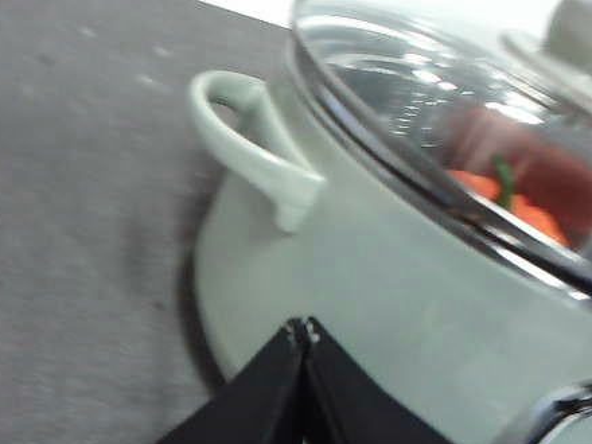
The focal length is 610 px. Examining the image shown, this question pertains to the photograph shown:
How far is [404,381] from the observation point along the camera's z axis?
0.201 metres

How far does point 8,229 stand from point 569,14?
270mm

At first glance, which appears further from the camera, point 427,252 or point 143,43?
point 143,43

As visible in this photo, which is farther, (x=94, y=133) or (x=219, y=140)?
(x=94, y=133)

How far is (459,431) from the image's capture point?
7.87 inches

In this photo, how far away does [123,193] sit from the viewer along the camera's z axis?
1.192 feet

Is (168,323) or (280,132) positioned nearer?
(280,132)

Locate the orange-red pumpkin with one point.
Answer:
(522, 207)

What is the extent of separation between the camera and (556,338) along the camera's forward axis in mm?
178

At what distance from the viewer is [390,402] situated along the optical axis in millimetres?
93

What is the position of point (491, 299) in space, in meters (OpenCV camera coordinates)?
(0.058, 0.023, 0.180)

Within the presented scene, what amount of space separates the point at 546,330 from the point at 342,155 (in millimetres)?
80

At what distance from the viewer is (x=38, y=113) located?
399mm

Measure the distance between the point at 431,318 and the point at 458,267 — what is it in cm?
2.0

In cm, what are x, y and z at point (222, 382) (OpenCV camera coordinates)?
(-3.3, 7.3, 27.8)

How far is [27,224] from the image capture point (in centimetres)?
31.4

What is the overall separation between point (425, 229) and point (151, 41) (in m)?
0.457

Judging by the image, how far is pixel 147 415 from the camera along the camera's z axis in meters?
0.251
